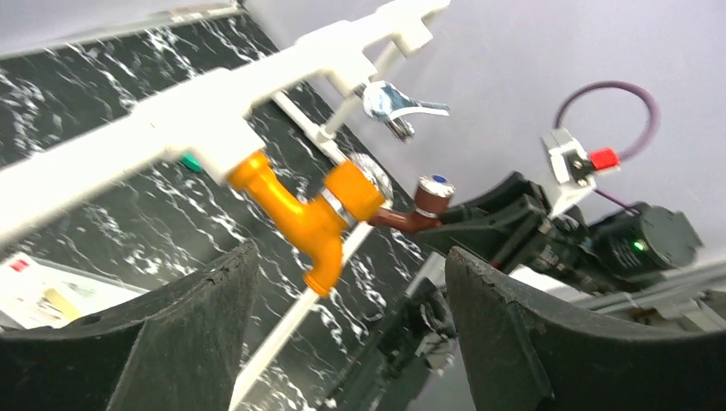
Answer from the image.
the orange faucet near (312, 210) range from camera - 22.3 centimetres
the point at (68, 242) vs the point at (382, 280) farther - the point at (382, 280)
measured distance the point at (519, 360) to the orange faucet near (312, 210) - 15.8 centimetres
